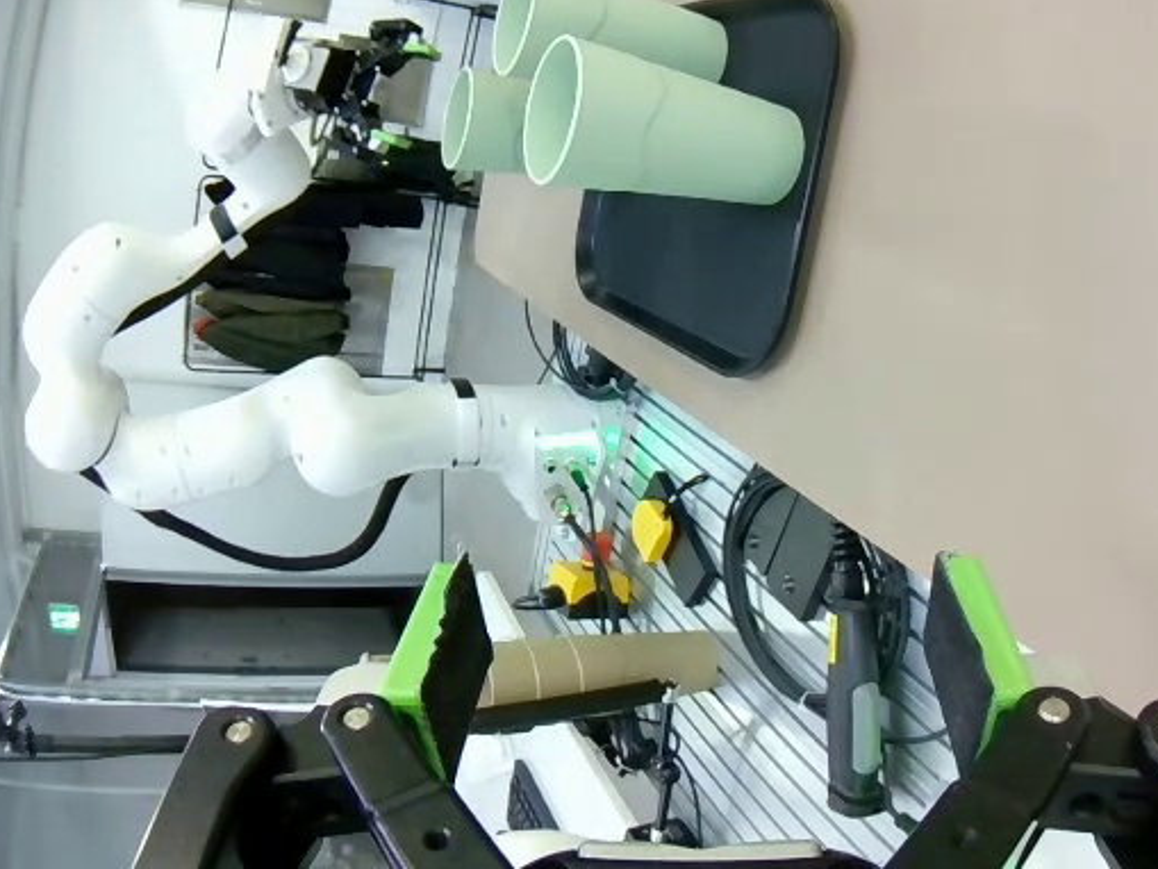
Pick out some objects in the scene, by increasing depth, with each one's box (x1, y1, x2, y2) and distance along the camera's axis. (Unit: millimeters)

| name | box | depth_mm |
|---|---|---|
| light green cup | [523, 36, 803, 205] | 426 |
| black handheld tool | [826, 523, 885, 817] | 578 |
| light green cup | [441, 66, 530, 173] | 620 |
| cardboard tube | [478, 632, 719, 707] | 732 |
| yellow plug | [630, 498, 676, 566] | 876 |

